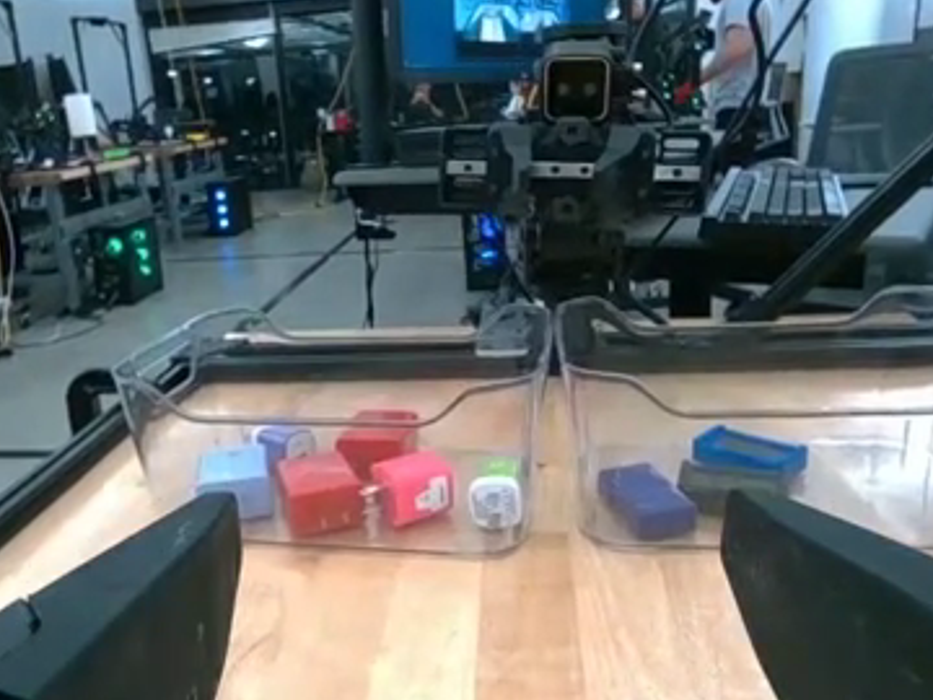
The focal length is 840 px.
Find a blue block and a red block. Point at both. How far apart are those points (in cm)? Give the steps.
Blue block: pixel (638, 493), depth ~ 45.2 cm
Red block: pixel (369, 444), depth ~ 48.6 cm
Offset across the image ~ 14.8 cm
Depth offset = 48.6 - 45.2 = 3.4 cm
Total distance = sqrt(offset across the image**2 + depth offset**2) = sqrt(14.8**2 + 3.4**2) = 15.2 cm
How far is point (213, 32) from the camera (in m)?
5.684
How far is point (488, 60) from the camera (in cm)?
128.0
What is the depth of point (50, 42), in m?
5.637
